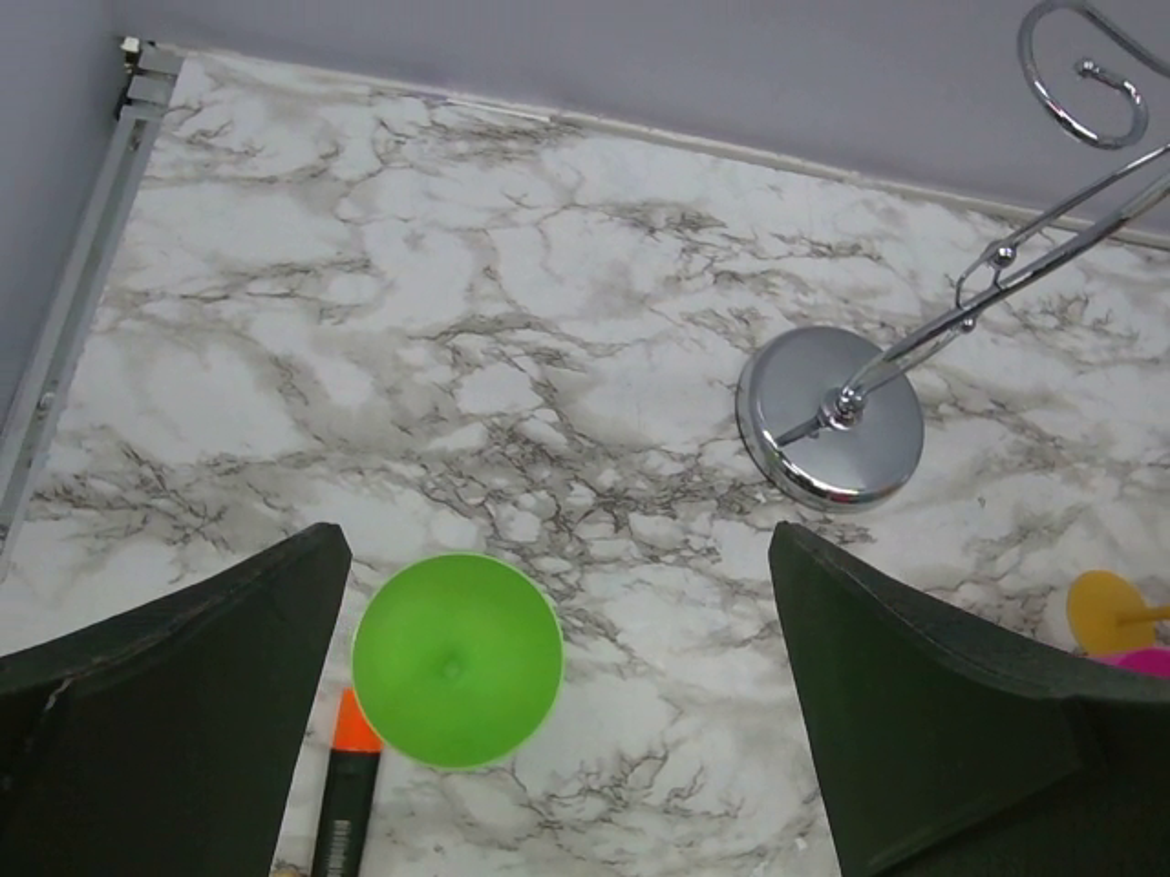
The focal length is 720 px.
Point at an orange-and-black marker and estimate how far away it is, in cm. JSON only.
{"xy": [348, 803], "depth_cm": 38.8}
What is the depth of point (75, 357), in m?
0.453
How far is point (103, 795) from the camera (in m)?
0.074
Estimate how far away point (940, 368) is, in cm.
59.1
